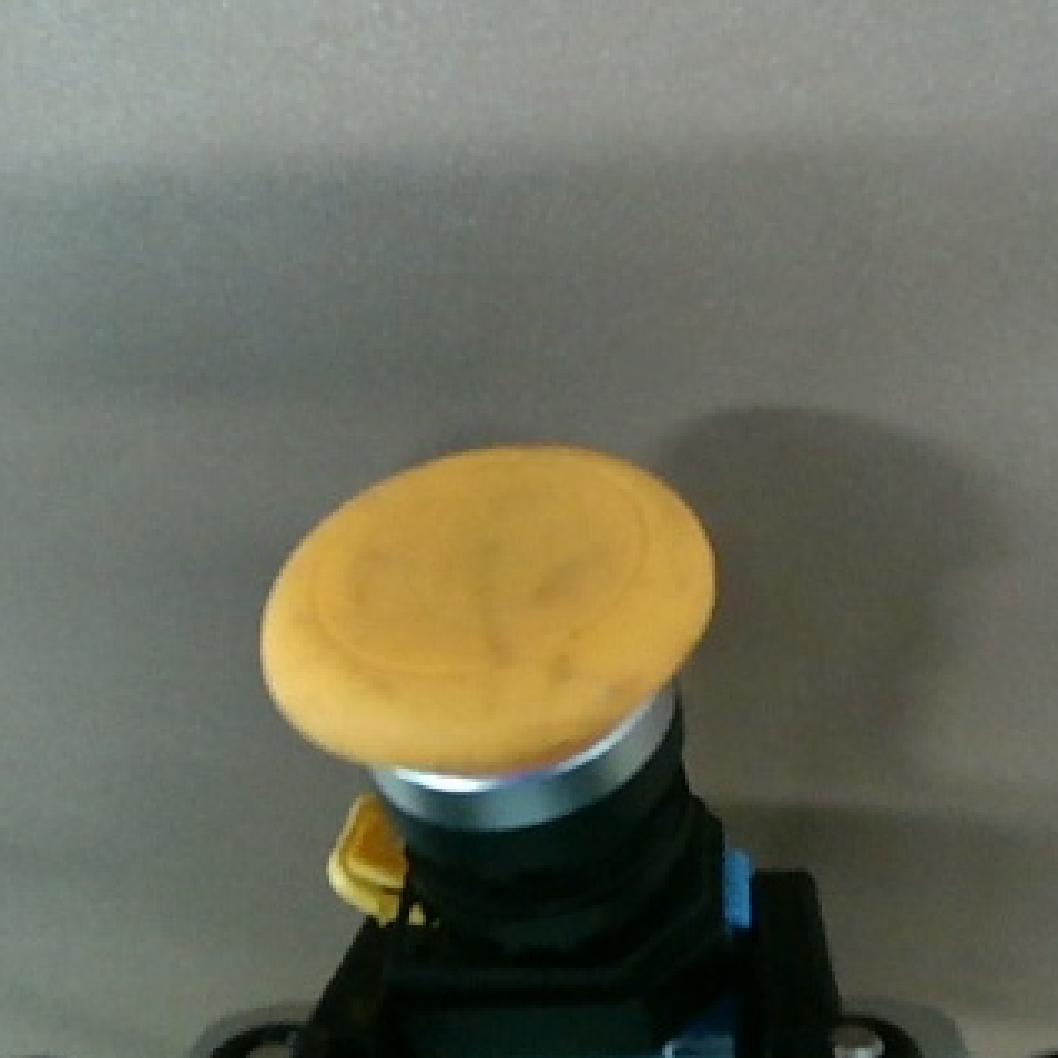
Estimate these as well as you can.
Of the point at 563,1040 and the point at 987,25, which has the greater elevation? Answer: the point at 563,1040
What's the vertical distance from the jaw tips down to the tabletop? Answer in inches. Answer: approximately 0.7 inches
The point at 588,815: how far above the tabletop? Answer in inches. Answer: approximately 2.2 inches
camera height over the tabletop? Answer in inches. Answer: approximately 5.9 inches
